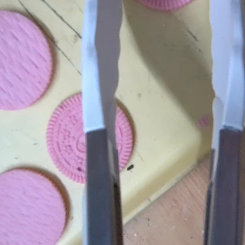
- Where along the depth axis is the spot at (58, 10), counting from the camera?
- 0.16 m or so.
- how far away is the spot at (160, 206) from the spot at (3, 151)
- About 0.08 m apart.
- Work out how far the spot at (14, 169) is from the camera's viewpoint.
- 0.17 m from the camera.
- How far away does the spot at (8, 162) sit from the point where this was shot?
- I'd estimate 0.17 m.
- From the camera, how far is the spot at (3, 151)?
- I'd say 0.17 m.
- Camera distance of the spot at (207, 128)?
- It's roughly 0.16 m from the lens.
